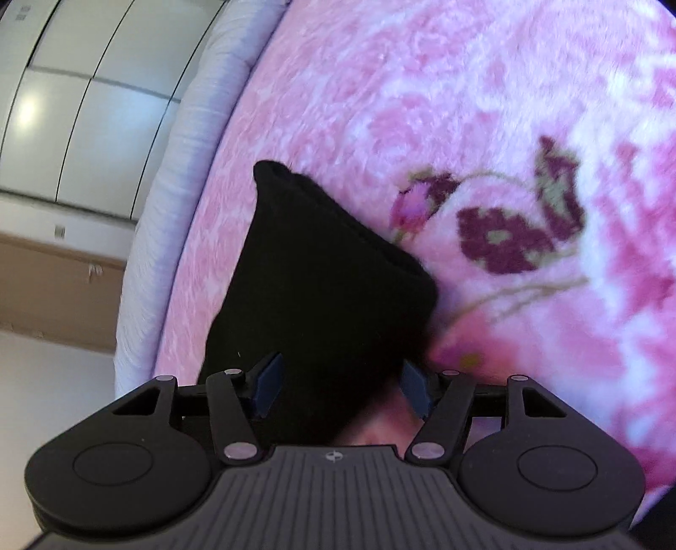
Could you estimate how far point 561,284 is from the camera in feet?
0.320

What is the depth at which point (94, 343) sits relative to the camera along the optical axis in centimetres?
209.0

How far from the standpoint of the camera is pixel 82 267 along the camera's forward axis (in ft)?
5.873

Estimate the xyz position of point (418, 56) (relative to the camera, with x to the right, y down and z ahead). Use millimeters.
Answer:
(63, -178, 191)

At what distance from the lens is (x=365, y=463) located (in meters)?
0.054

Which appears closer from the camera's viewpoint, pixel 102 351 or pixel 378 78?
pixel 378 78

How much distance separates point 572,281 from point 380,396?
0.114 m

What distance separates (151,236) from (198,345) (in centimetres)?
49.9

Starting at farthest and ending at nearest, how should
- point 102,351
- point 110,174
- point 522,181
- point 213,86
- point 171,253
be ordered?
point 102,351, point 110,174, point 171,253, point 213,86, point 522,181

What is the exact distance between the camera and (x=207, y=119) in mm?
714

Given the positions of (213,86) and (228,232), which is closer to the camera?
(228,232)

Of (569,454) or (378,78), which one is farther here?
(378,78)

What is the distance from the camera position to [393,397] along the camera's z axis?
15.8cm

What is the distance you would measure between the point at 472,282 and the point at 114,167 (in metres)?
2.316

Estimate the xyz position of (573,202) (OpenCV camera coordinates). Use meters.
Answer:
(0.094, -0.034, 0.096)

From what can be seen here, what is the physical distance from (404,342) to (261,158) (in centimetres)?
40.1

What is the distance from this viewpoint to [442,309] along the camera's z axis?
0.143 metres

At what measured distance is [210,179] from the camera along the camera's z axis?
2.369ft

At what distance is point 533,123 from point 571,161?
0.099 feet

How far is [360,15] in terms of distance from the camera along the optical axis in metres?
0.293

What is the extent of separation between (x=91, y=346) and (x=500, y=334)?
117.47 inches

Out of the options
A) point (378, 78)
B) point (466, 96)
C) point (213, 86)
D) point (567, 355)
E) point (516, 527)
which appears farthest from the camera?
point (213, 86)

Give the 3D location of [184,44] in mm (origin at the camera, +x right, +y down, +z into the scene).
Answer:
(-1005, -1607, 1446)
